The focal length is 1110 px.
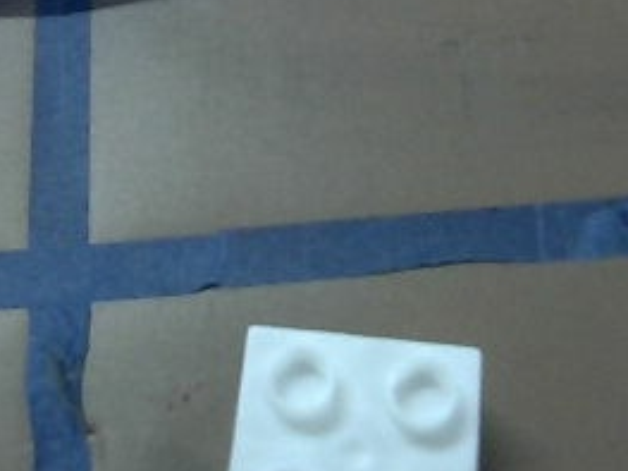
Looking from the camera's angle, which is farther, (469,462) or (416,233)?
(416,233)

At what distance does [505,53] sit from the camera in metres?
0.191

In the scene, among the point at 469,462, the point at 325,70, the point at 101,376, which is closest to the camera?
the point at 469,462

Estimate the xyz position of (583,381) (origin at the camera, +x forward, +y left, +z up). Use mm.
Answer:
(169, -40, -21)

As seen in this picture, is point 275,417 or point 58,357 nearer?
point 275,417

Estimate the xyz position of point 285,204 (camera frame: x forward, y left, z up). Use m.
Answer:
(0.180, 0.005, 0.005)

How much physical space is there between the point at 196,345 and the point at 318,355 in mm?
31

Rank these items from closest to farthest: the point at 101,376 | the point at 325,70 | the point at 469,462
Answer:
the point at 469,462 < the point at 101,376 < the point at 325,70

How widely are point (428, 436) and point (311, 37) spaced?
3.12 inches

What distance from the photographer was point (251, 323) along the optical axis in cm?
17.2

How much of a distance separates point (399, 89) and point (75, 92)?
0.182ft

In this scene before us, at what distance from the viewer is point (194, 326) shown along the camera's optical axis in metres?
0.172

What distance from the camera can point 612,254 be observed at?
176 millimetres

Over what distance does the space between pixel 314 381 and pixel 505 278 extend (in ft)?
0.144

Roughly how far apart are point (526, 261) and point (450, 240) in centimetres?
1.2

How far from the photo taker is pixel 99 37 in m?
0.192

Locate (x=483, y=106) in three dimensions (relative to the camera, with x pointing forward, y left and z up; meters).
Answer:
(0.187, -0.028, 0.022)

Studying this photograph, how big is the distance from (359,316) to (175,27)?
0.202 ft

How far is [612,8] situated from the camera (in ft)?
0.638

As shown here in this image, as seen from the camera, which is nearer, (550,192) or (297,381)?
(297,381)

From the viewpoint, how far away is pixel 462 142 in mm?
184

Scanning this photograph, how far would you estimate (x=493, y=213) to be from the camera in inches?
7.04

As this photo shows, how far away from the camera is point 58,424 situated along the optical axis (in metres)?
0.166
